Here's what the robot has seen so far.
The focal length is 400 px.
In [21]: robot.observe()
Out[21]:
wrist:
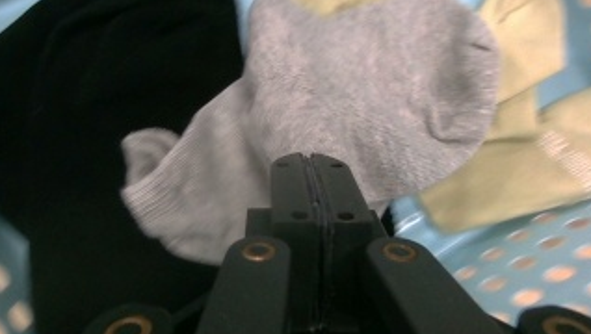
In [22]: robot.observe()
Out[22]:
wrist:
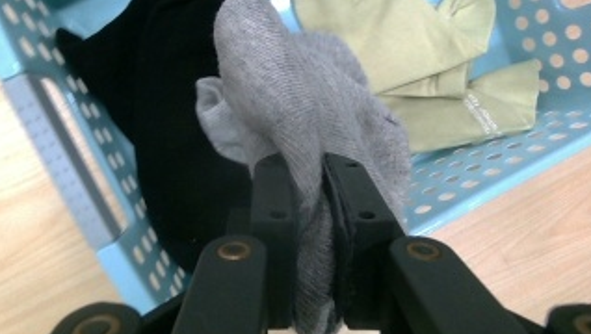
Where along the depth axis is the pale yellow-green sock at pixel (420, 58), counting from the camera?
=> About 26.4 cm
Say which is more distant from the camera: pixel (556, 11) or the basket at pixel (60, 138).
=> Pixel (556, 11)
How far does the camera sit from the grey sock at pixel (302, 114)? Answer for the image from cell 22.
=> About 10.2 cm
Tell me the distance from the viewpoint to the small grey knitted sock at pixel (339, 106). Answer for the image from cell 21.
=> About 14.0 cm
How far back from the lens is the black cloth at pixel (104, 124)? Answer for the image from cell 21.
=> About 14.3 cm
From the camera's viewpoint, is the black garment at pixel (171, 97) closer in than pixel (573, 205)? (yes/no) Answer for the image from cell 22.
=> Yes
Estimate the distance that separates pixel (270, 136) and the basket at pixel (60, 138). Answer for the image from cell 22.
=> About 10.6 cm
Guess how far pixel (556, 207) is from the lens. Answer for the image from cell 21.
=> About 17.5 cm
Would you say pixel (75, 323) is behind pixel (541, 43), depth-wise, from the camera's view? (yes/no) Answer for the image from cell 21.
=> No
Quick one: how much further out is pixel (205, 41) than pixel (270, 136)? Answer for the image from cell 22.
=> About 12.3 cm
